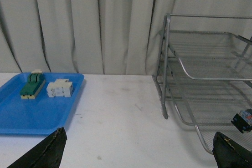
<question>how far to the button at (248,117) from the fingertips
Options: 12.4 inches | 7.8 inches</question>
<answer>12.4 inches</answer>
